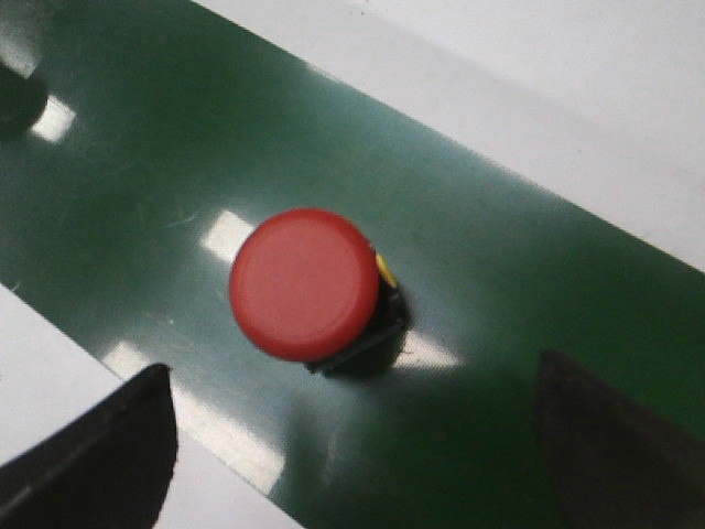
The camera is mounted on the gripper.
Question: Depth of the surface at (585, 227) from the viewer? In centimetres, please. Leave out the unit.
Answer: 19.7

Question: Q: distance between the surface at (702, 76) and the surface at (433, 409)? In centimetres, please. Leave out the unit.
Answer: 22.6

Question: In this image, is the surface at (127, 289) over 30 centimeters away from the camera? (yes/no)
Answer: no

Question: If I drew a straight line from the surface at (127, 289) to the surface at (34, 291), how long would it be? In centimetres, please. Leave out the unit.
Answer: 4.0

Question: Could you work out the distance between the surface at (404, 324) and the surface at (181, 200)? In centimetres, please. Leave out the unit.
Answer: 10.5

Question: Depth reading at the surface at (404, 324)? In centimetres, please. Leave out the unit.
Answer: 19.9

